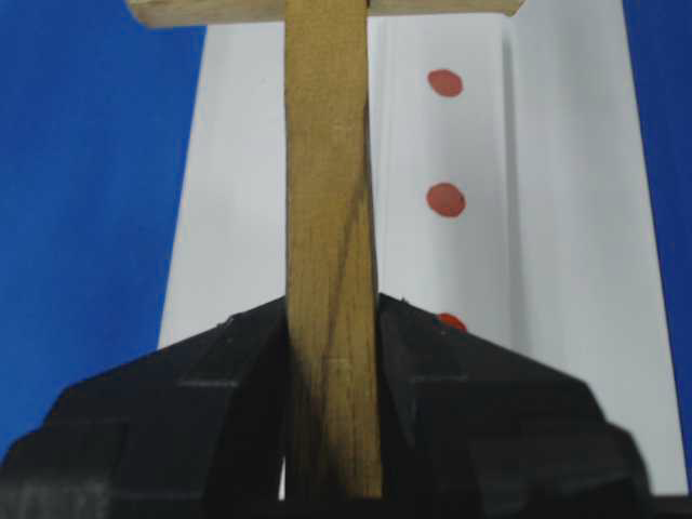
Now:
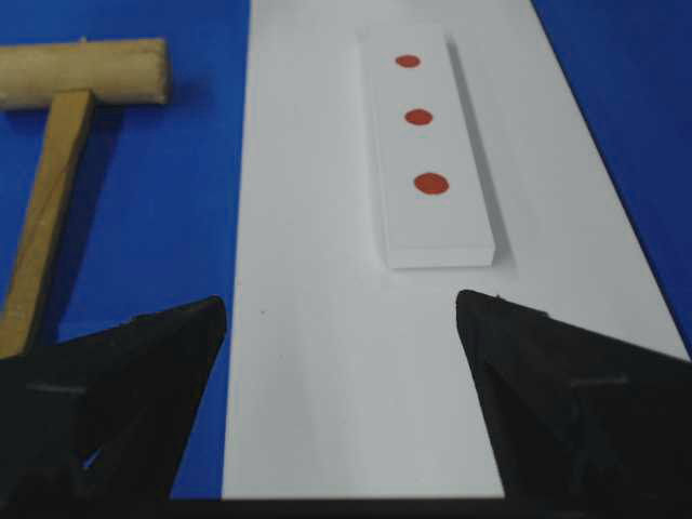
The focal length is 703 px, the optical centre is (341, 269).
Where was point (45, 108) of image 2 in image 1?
out of view
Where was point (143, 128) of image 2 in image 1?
[33, 131]
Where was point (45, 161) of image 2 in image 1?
out of view
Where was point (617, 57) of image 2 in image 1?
out of view
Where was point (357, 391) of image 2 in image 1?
out of view
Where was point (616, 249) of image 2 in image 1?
[657, 470]
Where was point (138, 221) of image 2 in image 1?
[15, 321]
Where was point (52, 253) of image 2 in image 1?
out of view
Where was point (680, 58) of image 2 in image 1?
out of view
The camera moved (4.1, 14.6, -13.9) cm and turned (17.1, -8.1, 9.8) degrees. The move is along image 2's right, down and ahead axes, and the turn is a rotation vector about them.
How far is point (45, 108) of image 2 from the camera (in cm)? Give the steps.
In image 1: out of view, so can't triangulate
Depth by eye: about 47.5 cm
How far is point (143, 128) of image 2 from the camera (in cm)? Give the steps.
In image 1: (33, 131)
Lens distortion: small
Without the rotation = (33, 131) rotated by (-17.1, 8.1, -9.8) degrees = (146, 387)
Shift in y = 387 - 128 = 259 px
Pixels from centre = 387 - 269 = 118 px
Depth = (focal length * move down - pixels from centre * move ahead) / shift = (703 * 14.6 - 118 * (-13.9)) / 259 = (10263.8 - (-1640.2)) / 259 = 11904 / 259 = 46.0 cm
